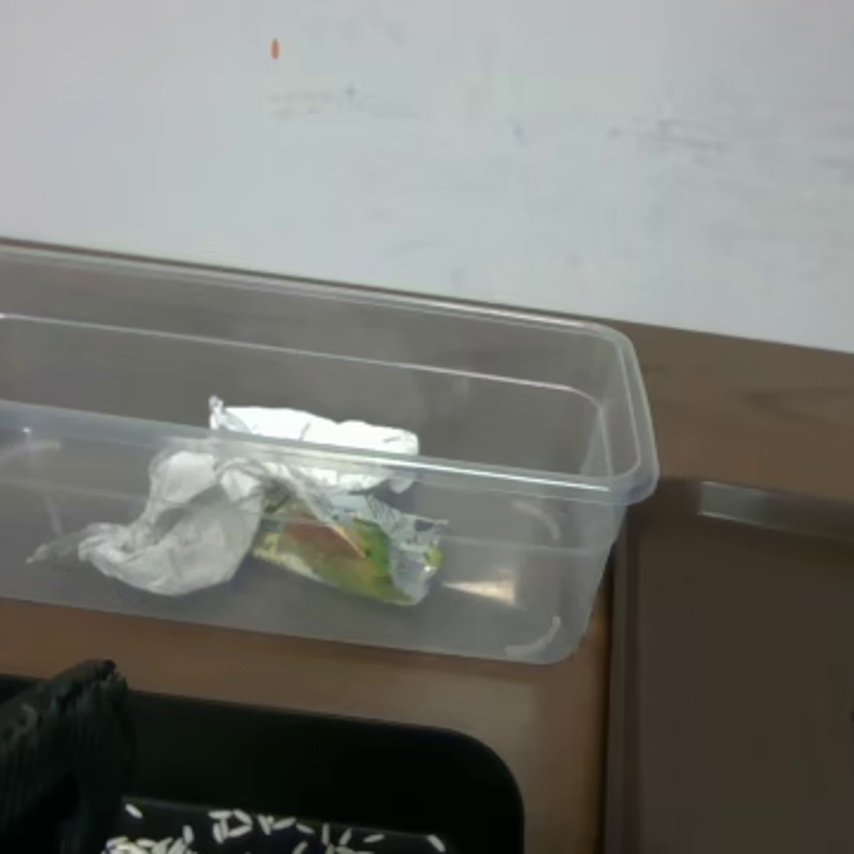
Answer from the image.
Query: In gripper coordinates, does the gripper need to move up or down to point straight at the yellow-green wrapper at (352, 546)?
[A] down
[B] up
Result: [A] down
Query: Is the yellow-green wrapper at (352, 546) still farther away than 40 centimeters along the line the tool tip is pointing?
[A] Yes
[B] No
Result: [B] No
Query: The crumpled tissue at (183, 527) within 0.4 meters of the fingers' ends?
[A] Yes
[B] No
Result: [A] Yes
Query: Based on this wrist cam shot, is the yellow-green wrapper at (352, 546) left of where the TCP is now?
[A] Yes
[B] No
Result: [A] Yes
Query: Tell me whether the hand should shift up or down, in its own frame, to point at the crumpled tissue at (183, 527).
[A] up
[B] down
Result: [B] down
